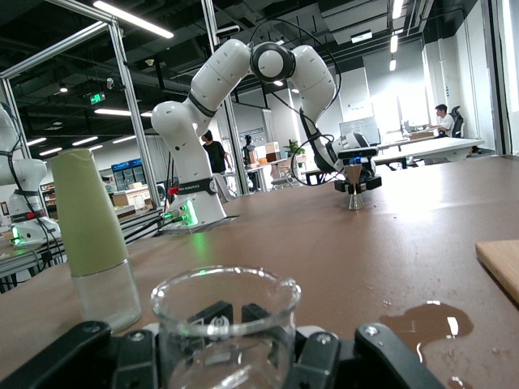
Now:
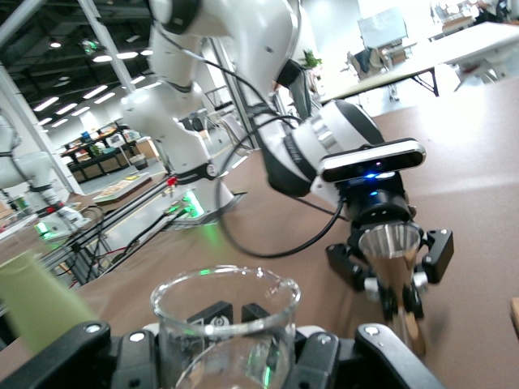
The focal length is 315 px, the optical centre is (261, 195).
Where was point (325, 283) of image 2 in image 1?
[321, 252]
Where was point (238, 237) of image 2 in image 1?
[233, 236]
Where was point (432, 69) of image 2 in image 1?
[403, 158]
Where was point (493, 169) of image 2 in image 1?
[456, 199]
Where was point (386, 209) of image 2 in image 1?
moved
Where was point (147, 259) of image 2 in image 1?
[139, 250]
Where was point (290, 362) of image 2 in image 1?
on the gripper
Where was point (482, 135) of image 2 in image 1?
[446, 185]
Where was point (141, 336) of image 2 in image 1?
on the gripper
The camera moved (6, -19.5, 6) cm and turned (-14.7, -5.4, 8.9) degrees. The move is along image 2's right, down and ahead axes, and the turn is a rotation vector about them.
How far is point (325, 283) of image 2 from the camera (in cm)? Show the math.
Match in image 1: (321, 252)
Lens distortion: small
Corrected for the turn = (321, 252) rotated by (14.7, 5.4, -8.9) degrees = (354, 159)
Shift in y = 159 - 283 = -124 px
Pixels from centre = 159 - 195 = -36 px
Depth = (focal length * move down - pixels from centre * move ahead) / shift = (315 * (-19.5) - (-36) * 6) / (-124) = (-6142.5 - (-216)) / (-124) = -5926.5 / (-124) = 47.8 cm
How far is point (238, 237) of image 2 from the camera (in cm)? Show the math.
Match in image 1: (233, 236)
Lens distortion: small
Corrected for the turn = (233, 236) rotated by (14.7, 5.4, -8.9) degrees = (263, 157)
Shift in y = 157 - 237 = -80 px
Pixels from centre = 157 - 195 = -38 px
Depth = (focal length * move down - pixels from centre * move ahead) / shift = (315 * (-19.5) - (-38) * 6) / (-80) = (-6142.5 - (-228)) / (-80) = -5914.5 / (-80) = 73.9 cm
